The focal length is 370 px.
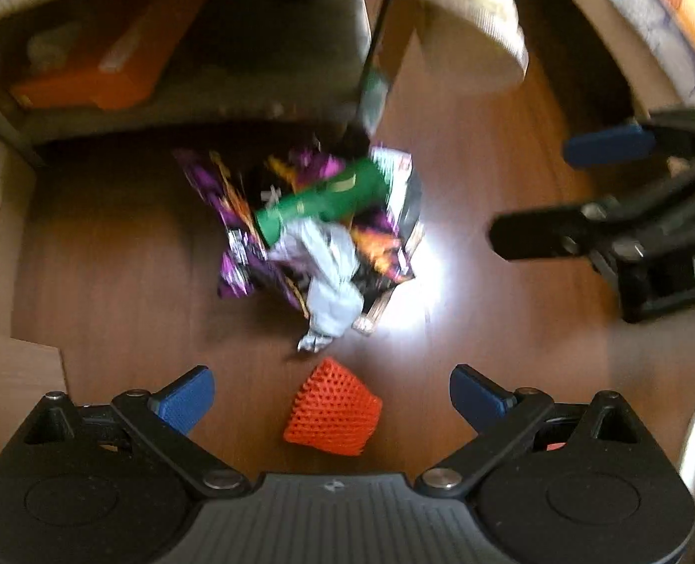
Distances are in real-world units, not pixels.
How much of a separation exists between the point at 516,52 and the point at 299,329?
13.65 inches

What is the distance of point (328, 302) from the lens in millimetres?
354

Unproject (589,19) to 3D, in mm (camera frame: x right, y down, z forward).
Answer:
(499, -529, 491)

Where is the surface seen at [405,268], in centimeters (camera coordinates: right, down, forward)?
(6.2, -1.4, 39.9)

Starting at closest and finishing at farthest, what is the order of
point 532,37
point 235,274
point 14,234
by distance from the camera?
point 235,274 → point 14,234 → point 532,37

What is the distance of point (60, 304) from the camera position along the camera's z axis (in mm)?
369

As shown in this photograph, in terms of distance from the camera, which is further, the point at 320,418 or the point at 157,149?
the point at 157,149

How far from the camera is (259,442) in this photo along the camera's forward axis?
14.98 inches

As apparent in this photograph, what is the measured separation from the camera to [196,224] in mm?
423

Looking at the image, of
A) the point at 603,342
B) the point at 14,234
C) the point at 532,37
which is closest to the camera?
the point at 14,234

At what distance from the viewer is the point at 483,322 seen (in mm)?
456

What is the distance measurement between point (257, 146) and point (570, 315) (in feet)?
1.667

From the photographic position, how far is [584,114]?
604 millimetres

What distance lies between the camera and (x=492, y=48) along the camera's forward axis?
0.214 meters

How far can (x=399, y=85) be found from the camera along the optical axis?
52.4cm

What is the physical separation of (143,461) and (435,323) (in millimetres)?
412

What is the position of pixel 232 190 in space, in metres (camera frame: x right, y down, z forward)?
(-0.120, -0.096, 0.371)

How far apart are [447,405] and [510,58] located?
0.374 m

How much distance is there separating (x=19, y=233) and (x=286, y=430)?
0.449m

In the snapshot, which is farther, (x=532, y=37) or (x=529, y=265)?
(x=532, y=37)

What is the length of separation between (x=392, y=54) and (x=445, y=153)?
209 mm

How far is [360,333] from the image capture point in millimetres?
426

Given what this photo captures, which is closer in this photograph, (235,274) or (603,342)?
(235,274)
